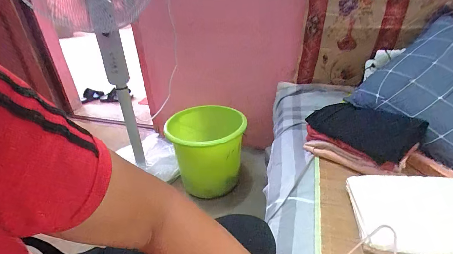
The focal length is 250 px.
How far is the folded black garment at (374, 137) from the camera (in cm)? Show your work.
Edges: (308, 116), (420, 142)
True span ≈ 32.3 cm
Span in pixels = √((420 - 308)² + (142 - 116)²) = 115 px
Distance = focal length × true span / span in pixels = 250 × 32.3 / 115 = 70.2 cm
